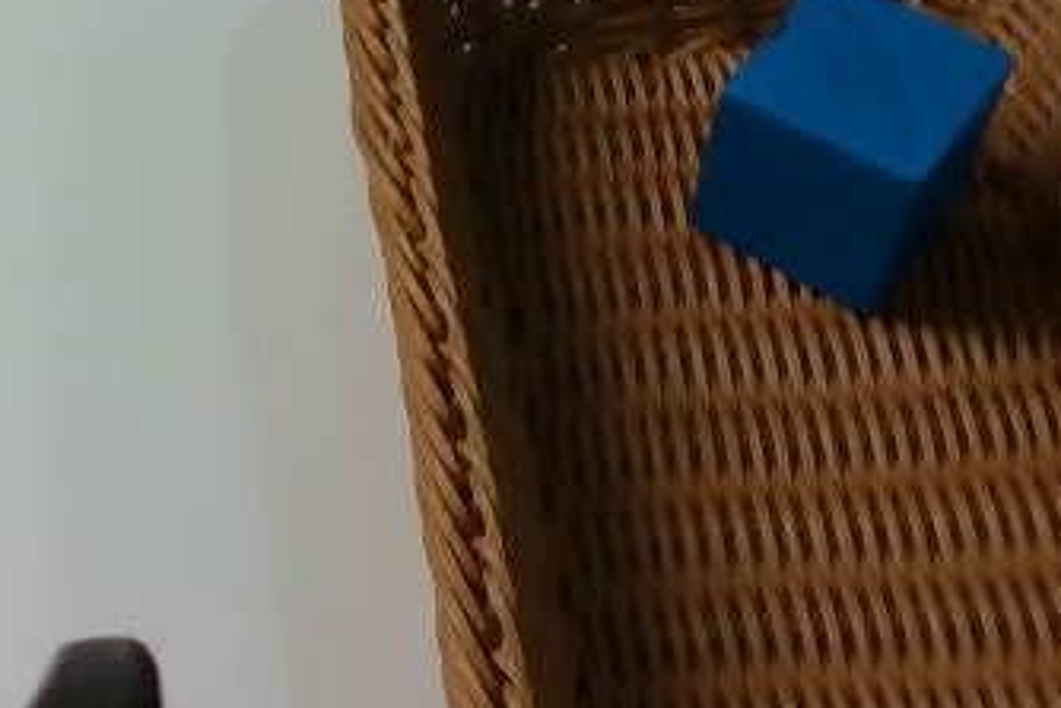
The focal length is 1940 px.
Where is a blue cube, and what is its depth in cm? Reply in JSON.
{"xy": [852, 115], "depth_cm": 44.8}
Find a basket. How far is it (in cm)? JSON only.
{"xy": [852, 623], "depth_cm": 42.5}
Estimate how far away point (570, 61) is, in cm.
54.3
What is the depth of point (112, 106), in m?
0.551
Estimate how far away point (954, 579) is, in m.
0.431
